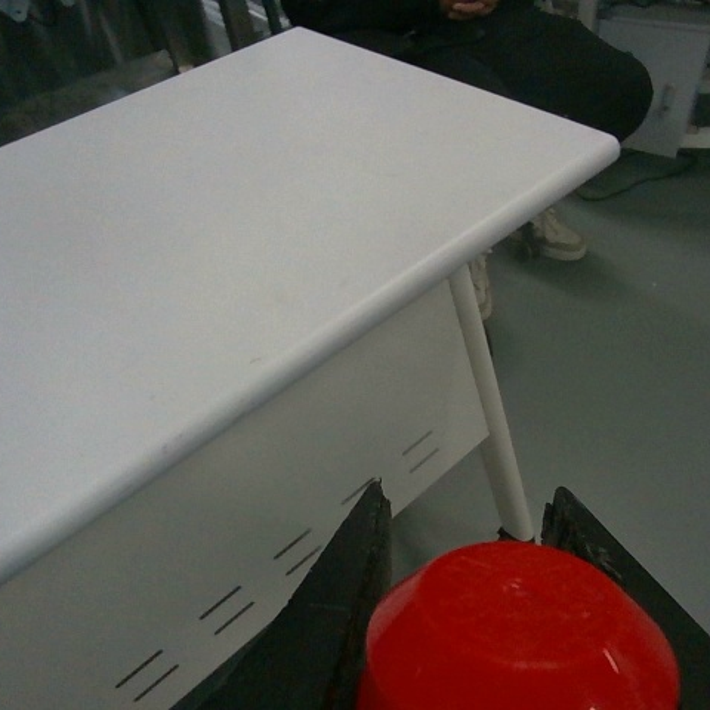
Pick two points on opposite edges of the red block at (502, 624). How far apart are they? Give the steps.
True size: about 3.4 cm
Endpoints: (369, 624), (656, 624)
Size in the image = 656 - 369 = 287 px
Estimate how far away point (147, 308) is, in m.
0.424
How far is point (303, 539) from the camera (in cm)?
69.0
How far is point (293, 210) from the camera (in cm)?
48.4
